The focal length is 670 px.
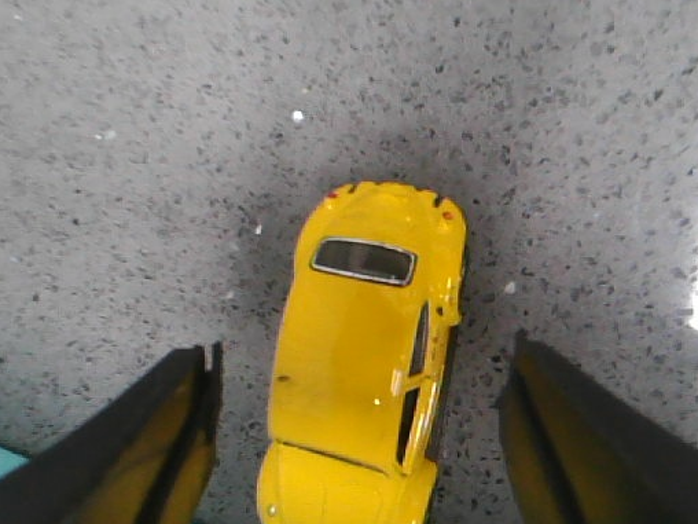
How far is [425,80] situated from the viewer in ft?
0.63

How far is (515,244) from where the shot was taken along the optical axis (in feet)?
0.61

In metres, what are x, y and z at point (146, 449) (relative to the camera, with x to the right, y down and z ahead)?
(-0.026, 0.024, 0.088)

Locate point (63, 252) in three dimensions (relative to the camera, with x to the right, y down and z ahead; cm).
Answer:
(-9.8, -0.3, 23.3)

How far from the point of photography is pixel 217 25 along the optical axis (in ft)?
0.70

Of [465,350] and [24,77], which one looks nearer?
[465,350]

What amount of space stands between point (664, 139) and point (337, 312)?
0.10 metres

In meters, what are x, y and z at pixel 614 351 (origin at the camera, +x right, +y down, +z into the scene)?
(0.070, 0.023, 0.179)

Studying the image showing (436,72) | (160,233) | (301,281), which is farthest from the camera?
(160,233)

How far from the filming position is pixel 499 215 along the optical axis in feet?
0.61

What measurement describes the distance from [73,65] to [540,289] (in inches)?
6.72

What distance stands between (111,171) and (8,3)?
7.5cm

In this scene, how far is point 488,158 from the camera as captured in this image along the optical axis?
0.19 metres

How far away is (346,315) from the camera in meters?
0.16

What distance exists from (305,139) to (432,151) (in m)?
0.04

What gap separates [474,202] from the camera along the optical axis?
0.19m

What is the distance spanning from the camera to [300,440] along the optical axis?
16.7cm

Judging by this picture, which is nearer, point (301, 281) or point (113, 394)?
point (301, 281)

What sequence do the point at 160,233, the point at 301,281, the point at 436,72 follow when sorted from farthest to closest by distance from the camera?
the point at 160,233 > the point at 436,72 > the point at 301,281

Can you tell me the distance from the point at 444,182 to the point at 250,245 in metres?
0.06

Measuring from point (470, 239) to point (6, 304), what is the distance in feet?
0.54

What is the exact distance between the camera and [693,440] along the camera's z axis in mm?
175
